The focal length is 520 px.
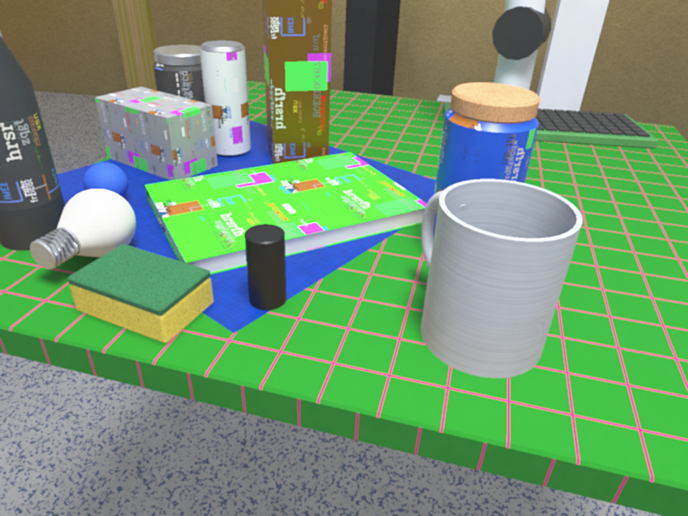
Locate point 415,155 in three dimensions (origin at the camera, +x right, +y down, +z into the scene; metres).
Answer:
(0.097, -0.139, 0.710)

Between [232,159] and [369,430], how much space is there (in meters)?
0.443

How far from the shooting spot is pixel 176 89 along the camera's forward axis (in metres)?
0.697

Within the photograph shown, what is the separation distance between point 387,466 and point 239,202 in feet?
3.555

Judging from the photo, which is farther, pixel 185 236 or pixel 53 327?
pixel 185 236

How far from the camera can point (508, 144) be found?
0.392 metres

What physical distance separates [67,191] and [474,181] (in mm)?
446

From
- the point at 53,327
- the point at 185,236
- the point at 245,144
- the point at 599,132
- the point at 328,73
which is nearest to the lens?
the point at 53,327

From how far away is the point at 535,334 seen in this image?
342 millimetres

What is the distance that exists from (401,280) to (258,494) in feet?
3.502

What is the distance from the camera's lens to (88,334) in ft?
1.240

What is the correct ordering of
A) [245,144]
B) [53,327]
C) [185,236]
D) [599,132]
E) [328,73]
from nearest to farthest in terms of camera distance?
[53,327] → [185,236] → [328,73] → [245,144] → [599,132]

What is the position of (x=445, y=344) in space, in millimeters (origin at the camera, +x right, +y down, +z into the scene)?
(69, 59, 359)

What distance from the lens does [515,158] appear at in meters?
0.400

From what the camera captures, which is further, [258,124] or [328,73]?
[258,124]

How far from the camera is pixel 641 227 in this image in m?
0.552

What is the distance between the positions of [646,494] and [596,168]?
1.629 feet

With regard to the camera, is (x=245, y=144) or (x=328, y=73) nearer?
(x=328, y=73)

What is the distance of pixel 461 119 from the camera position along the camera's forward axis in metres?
0.399

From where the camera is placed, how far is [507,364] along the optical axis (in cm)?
34.9

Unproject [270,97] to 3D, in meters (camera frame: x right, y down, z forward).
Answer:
(-0.087, -0.190, 0.622)

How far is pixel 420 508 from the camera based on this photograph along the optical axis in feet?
4.253

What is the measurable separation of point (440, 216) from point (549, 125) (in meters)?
0.549
